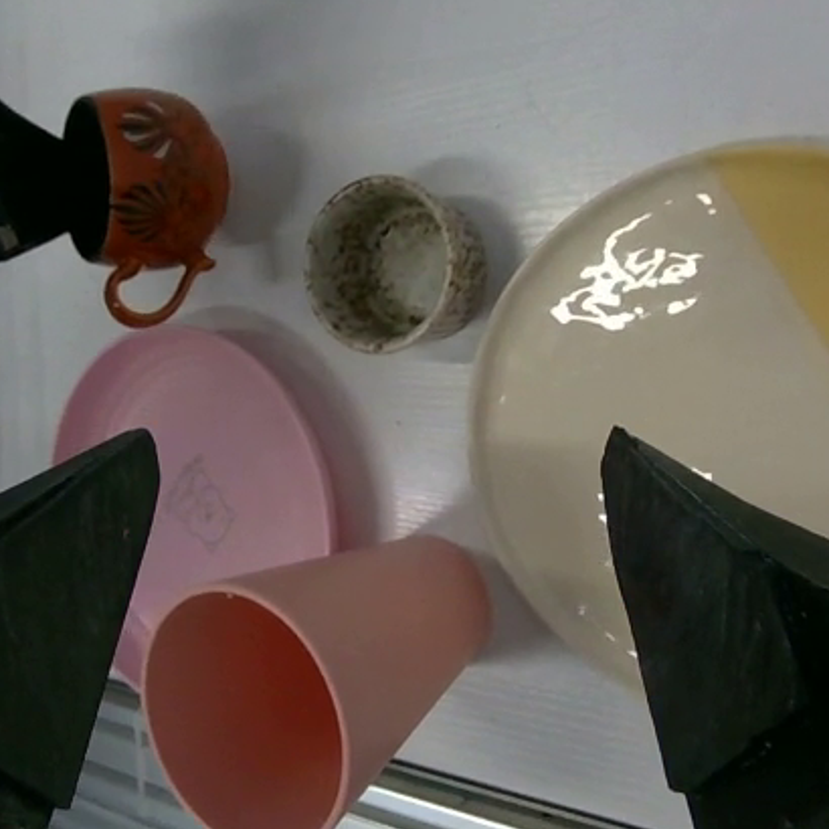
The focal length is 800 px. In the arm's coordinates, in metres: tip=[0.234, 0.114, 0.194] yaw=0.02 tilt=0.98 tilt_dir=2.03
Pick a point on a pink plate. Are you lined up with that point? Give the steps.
Pink plate: at (247, 506)
Where the gripper would land if lowered straight down: (646, 392)
Error right in the image: about -0.201 m
Error up in the image: about -0.067 m
Image right, in the arm's axes = (cos(yaw), sin(yaw)) = (cos(0.02), sin(0.02)) = (1.000, 0.020)
Image up, in the arm's axes = (-sin(yaw), cos(yaw)) = (-0.020, 1.000)
Move = error right * image right + error up * image up = -0.201 * (1.000, 0.020) + (-0.067) * (-0.020, 1.000) = (-0.200, -0.071) m
Goal = tip + move = (0.234, 0.114) + (-0.200, -0.071) = (0.034, 0.043) m
Distance to move = sqrt((-0.200)^2 + (-0.071)^2) = 0.212 m
Lined up (within 0.02 m)? 0.212 >= 0.02, so no
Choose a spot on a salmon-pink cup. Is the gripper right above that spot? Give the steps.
Salmon-pink cup: at (292, 678)
Where the gripper would land if lowered straight down: (646, 392)
Error right in the image: about -0.115 m
Error up in the image: about -0.113 m
Image right, in the arm's axes = (cos(yaw), sin(yaw)) = (cos(0.02), sin(0.02)) = (1.000, 0.020)
Image up, in the arm's axes = (-sin(yaw), cos(yaw)) = (-0.020, 1.000)
Move = error right * image right + error up * image up = -0.115 * (1.000, 0.020) + (-0.113) * (-0.020, 1.000) = (-0.113, -0.115) m
Goal = tip + move = (0.234, 0.114) + (-0.113, -0.115) = (0.121, -0.001) m
Distance to move = sqrt((-0.113)^2 + (-0.115)^2) = 0.161 m
Lined up (within 0.02 m)? 0.161 >= 0.02, so no
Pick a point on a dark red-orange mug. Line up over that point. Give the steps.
Dark red-orange mug: at (148, 154)
Where the gripper would land if lowered straight down: (646, 392)
Error right in the image: about -0.187 m
Error up in the image: about 0.097 m
Image right, in the arm's axes = (cos(yaw), sin(yaw)) = (cos(0.02), sin(0.02)) = (1.000, 0.020)
Image up, in the arm's axes = (-sin(yaw), cos(yaw)) = (-0.020, 1.000)
Move = error right * image right + error up * image up = -0.187 * (1.000, 0.020) + 0.097 * (-0.020, 1.000) = (-0.189, 0.093) m
Goal = tip + move = (0.234, 0.114) + (-0.189, 0.093) = (0.045, 0.207) m
Distance to move = sqrt((-0.189)^2 + 0.093^2) = 0.211 m
Lined up already (within 0.02 m)? 0.211 >= 0.02, so no
